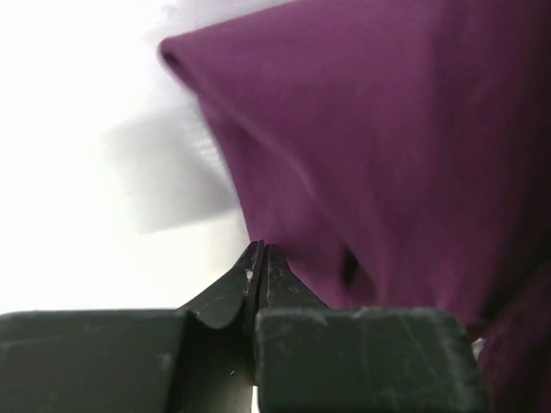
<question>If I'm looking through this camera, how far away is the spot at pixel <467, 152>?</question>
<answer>14.0 cm.</answer>
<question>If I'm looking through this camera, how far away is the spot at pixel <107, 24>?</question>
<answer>11.0 cm.</answer>
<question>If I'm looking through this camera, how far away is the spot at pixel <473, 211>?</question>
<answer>15.2 cm.</answer>
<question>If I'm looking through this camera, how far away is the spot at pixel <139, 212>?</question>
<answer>14.7 cm.</answer>
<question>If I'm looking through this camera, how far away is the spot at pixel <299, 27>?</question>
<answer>11.9 cm.</answer>
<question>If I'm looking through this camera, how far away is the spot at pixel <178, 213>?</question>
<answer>15.5 cm.</answer>
